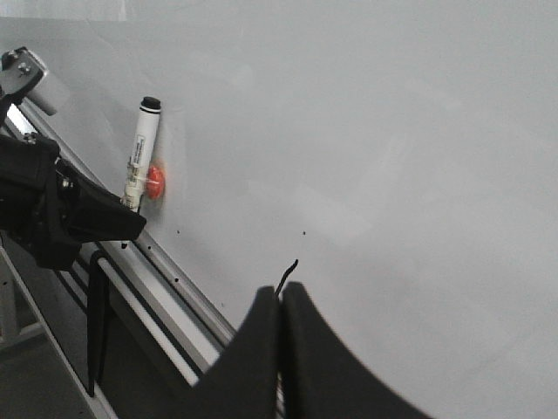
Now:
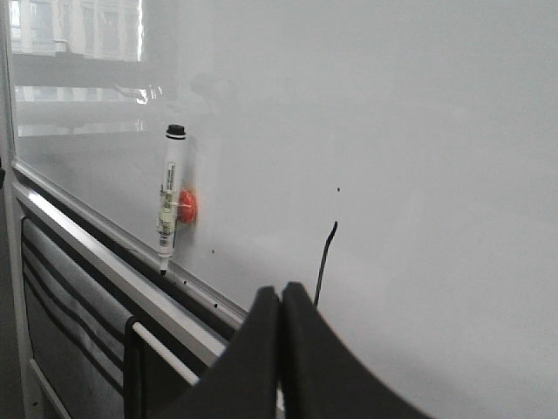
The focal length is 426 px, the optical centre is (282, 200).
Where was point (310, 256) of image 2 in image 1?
[269, 277]
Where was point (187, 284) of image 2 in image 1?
[151, 249]
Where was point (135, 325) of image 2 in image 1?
[100, 260]
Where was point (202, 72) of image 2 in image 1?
[182, 52]
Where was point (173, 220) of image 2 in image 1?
[138, 195]
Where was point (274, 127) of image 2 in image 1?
[250, 145]
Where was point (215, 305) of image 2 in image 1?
[176, 280]
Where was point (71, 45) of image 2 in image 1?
out of view
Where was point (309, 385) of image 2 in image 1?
on the gripper
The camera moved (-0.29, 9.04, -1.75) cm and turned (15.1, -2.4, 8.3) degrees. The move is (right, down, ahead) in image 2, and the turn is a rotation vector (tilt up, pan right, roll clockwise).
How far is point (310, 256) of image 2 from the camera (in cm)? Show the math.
In image 1: (269, 277)
Lens distortion: small
Corrected for the turn = (269, 277) rotated by (-15.1, 2.4, -8.3) degrees = (307, 401)
Parallax in y = 401 - 256 = 145 px
Pixels from centre = 401 - 200 = 201 px
Depth = (focal length × move down - pixels from centre × move ahead) / parallax = (426 × 9.04 - 201 × (-1.75)) / 145 = (3851.04 - (-351.75)) / 145 = 4202.79 / 145 = 29.0 cm
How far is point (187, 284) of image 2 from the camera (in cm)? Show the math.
In image 1: (151, 249)
Lens distortion: small
Corrected for the turn = (151, 249) rotated by (-15.1, 2.4, -8.3) degrees = (179, 386)
Parallax in y = 386 - 284 = 102 px
Pixels from centre = 386 - 200 = 186 px
Depth = (focal length × move down - pixels from centre × move ahead) / parallax = (426 × 9.04 - 186 × (-1.75)) / 102 = (3851.04 - (-325.5)) / 102 = 4176.54 / 102 = 40.9 cm
